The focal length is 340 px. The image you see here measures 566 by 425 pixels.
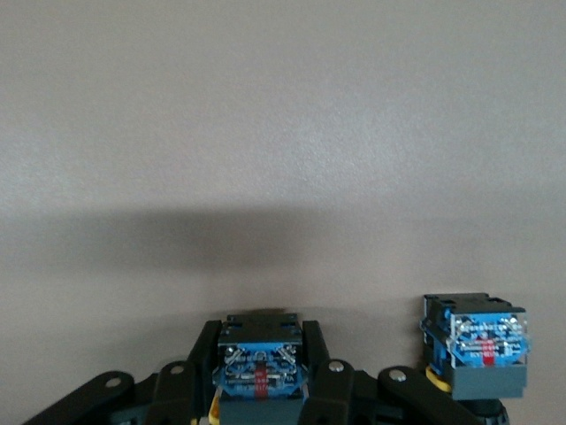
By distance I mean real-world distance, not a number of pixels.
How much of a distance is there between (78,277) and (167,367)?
0.080 m

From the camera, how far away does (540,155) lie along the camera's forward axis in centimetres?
16.8

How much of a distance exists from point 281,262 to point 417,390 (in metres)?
0.083

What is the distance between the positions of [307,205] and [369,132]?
0.046 m

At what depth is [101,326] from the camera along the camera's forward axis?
0.546 ft

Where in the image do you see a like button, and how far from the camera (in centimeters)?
[478,350], 14.3 centimeters

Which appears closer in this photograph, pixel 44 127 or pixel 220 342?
pixel 220 342

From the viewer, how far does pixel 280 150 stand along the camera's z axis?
16.4cm

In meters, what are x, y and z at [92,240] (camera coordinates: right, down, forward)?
(-0.093, 0.013, 0.164)

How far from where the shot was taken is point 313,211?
6.54 inches

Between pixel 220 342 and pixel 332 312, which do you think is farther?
pixel 332 312

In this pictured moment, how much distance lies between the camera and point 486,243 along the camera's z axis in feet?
0.556

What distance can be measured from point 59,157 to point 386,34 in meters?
0.166

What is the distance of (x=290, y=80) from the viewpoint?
0.532 feet

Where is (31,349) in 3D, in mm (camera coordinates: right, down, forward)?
(-124, 66, 166)

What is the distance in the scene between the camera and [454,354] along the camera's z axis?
0.144 meters

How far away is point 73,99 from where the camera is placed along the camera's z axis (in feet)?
0.524
